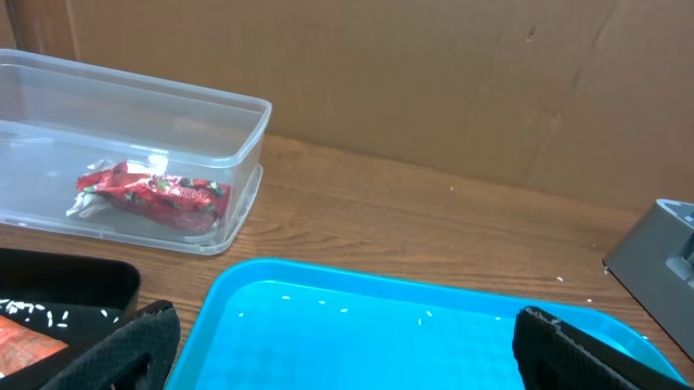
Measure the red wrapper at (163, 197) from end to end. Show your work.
Real size ≈ 12.1 cm
Edges: (79, 178), (224, 212)
Size in pixels = sqrt((224 - 79)^2 + (212 - 178)^2) = 149 px
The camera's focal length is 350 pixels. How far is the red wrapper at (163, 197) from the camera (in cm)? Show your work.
Depth = focal length * real size / size in pixels = 350 * 12.1 / 149 = 28.4 cm
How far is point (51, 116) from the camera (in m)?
0.443
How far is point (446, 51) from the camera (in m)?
0.532
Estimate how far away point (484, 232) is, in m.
0.480
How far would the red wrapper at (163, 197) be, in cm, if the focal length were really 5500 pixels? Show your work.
Depth = focal length * real size / size in pixels = 5500 * 12.1 / 149 = 446.6 cm
